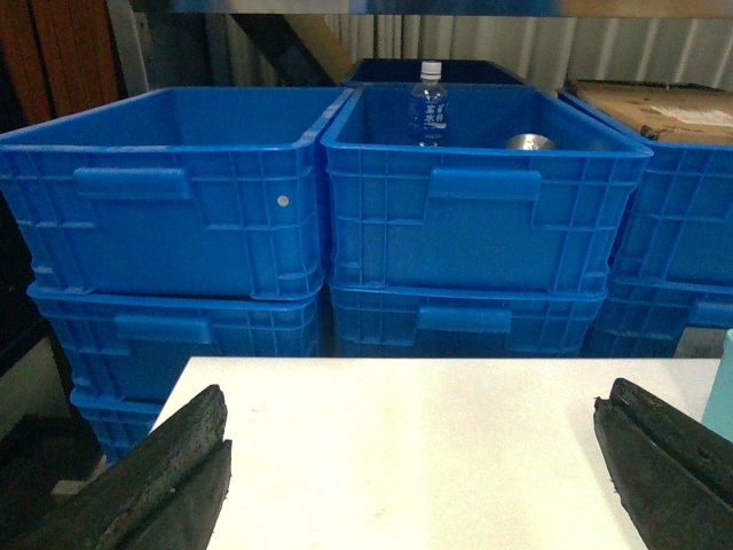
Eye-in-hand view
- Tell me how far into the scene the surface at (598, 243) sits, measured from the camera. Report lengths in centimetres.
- 48.1 centimetres.
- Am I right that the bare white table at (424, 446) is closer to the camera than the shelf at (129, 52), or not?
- Yes.
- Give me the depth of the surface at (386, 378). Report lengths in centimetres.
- 46.7 centimetres.
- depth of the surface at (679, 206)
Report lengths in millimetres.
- 491 millimetres.
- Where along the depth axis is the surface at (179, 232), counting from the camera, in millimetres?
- 450 millimetres.
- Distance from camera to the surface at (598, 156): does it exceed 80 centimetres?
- No.
